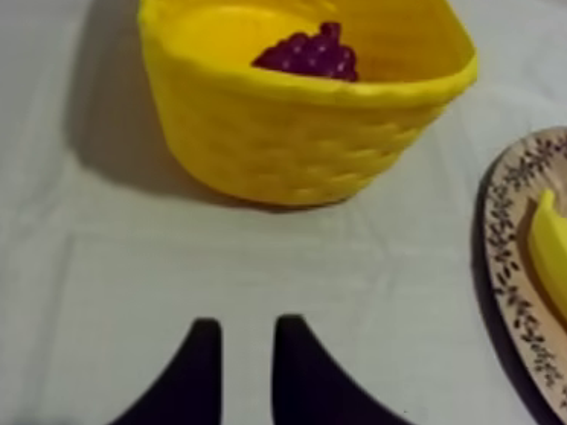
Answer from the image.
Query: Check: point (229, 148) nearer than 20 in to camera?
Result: Yep
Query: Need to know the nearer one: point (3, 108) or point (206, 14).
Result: Point (3, 108) sits closer.
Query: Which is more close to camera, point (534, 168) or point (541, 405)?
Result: Point (541, 405), it seems.
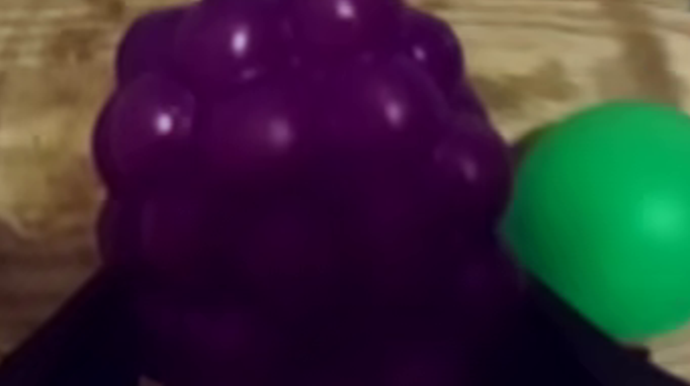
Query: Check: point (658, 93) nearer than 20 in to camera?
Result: Yep
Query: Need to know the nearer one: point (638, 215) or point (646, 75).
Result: Point (638, 215) sits closer.
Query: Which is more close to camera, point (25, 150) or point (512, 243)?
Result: Point (512, 243), it seems.
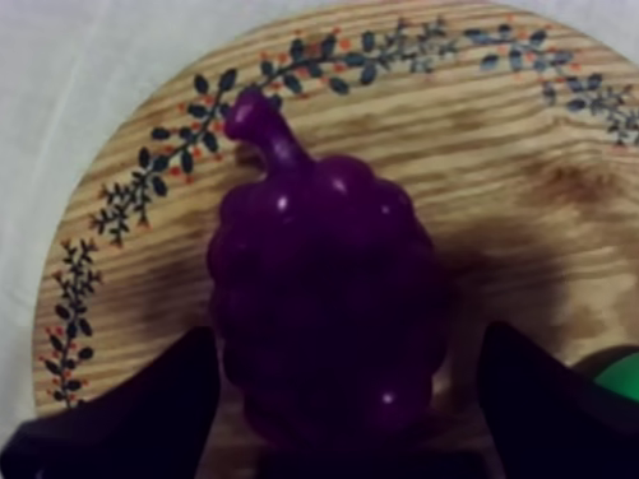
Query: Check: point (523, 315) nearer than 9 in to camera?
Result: Yep
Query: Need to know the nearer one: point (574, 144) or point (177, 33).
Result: Point (574, 144) sits closer.
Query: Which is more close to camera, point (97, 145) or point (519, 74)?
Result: Point (519, 74), it seems.
